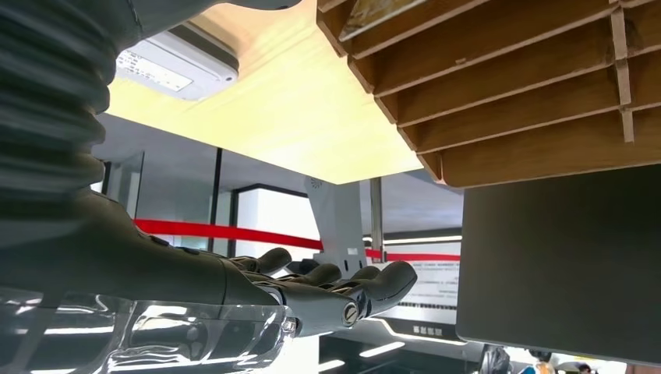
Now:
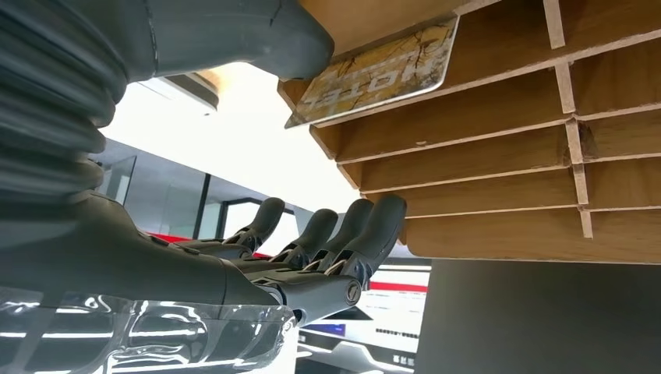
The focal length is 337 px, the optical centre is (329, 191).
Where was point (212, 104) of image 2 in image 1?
[234, 68]
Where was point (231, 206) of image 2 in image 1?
[241, 194]
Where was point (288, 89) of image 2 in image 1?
[327, 20]
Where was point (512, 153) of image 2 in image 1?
[552, 61]
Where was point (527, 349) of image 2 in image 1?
[568, 265]
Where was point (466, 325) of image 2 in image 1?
[505, 252]
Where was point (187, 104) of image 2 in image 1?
[211, 69]
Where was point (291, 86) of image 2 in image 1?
[329, 16]
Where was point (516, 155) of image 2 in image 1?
[556, 62]
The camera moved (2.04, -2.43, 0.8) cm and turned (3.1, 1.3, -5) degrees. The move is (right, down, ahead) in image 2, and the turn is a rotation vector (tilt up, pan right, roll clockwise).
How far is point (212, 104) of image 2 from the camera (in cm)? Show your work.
Match in image 1: (234, 68)
Lens distortion: small
Corrected for the turn = (234, 68) rotated by (-3.1, -1.3, 5) degrees = (238, 80)
Shift in x = 238 - 212 = 26 px
Pixels from centre = 238 - 329 = -91 px
Depth = (focal length * move right - pixels from centre * move ahead) / shift = (337 * 2.04 - (-91) * 0.8) / 26 = (687.48 - (-72.8)) / 26 = 760.28 / 26 = 29.2 cm
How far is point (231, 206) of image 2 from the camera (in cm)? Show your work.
Match in image 1: (241, 194)
Lens distortion: small
Corrected for the turn = (241, 194) rotated by (-3.1, -1.3, 5) degrees = (232, 204)
Shift in y = 204 - 206 = -2 px, too small to triangulate
Depth ~ 376.6 cm
